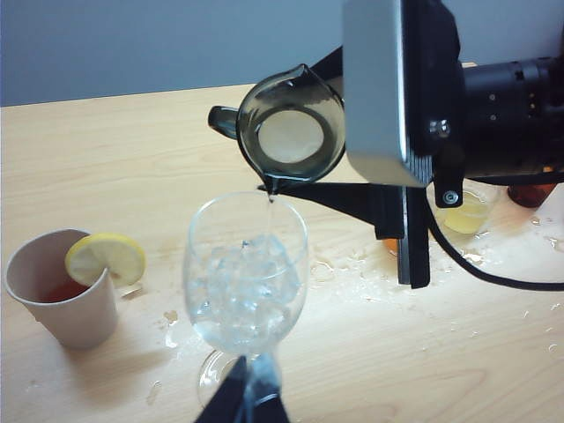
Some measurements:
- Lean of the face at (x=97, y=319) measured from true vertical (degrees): 7°
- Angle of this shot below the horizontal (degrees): 45°
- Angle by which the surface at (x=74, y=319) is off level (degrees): 82°
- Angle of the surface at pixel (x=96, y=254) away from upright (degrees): 16°
